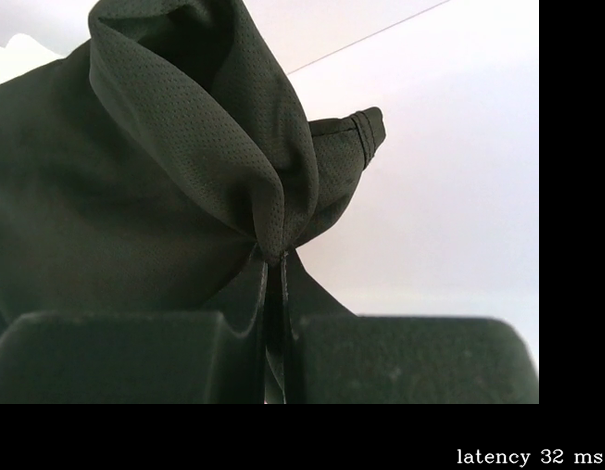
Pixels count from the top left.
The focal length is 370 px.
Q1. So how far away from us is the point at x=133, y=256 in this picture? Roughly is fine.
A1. 16 centimeters

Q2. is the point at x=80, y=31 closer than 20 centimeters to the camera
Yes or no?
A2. no

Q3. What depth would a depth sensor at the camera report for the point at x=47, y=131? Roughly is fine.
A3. 18 centimeters

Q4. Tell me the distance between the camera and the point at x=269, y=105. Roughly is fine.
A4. 11 centimeters

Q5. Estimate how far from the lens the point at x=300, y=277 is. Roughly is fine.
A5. 10 centimeters

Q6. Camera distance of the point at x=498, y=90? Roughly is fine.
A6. 27 centimeters

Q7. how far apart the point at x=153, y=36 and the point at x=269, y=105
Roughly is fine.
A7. 4 centimeters

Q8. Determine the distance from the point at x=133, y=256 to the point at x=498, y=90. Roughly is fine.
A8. 28 centimeters

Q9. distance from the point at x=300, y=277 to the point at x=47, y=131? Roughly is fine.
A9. 15 centimeters

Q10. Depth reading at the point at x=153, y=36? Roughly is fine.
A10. 12 centimeters

